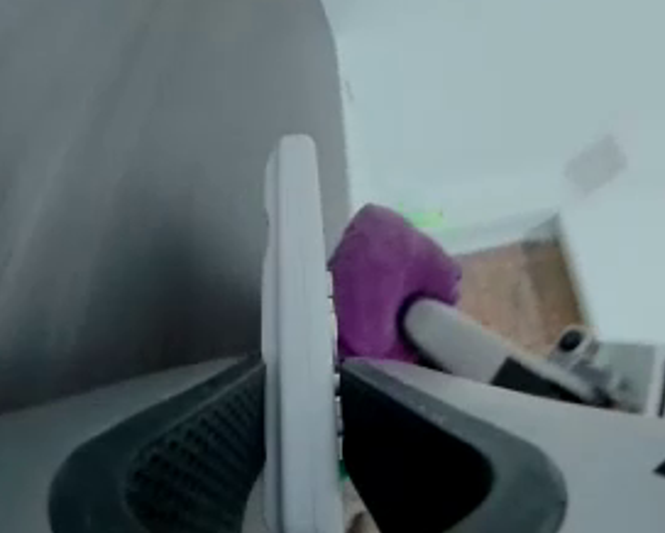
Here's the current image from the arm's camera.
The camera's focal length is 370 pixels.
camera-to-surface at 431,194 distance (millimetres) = 1356
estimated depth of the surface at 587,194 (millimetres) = 1223
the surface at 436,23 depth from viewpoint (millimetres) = 695
